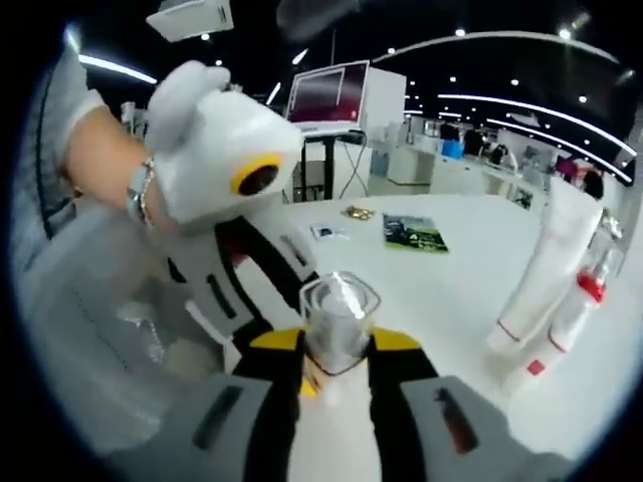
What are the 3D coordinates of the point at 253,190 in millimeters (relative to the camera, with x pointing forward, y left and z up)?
(96, 38, 23)

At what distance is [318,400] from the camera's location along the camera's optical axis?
0.442ft

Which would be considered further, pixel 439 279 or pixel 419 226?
pixel 419 226

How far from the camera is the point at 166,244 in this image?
0.09 m

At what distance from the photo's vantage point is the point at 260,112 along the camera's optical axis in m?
0.08

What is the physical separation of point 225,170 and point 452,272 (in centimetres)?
33.0

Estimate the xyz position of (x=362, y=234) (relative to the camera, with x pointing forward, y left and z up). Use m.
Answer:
(0.389, -0.055, 0.004)

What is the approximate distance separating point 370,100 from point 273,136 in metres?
4.42

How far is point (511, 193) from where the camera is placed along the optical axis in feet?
8.00

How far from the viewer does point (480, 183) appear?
213.5 centimetres

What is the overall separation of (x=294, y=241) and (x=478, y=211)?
673mm

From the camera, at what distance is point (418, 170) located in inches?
136.29

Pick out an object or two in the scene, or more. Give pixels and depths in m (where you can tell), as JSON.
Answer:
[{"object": "jar", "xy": [336, 324]}, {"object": "white tabletop", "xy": [472, 291], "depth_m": 0.251}]

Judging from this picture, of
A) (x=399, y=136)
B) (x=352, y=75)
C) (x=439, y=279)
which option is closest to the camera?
(x=439, y=279)

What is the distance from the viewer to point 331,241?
1.184 ft

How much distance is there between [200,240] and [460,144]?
3.31m

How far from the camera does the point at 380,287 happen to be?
26.4 centimetres

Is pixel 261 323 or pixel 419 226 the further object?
pixel 419 226
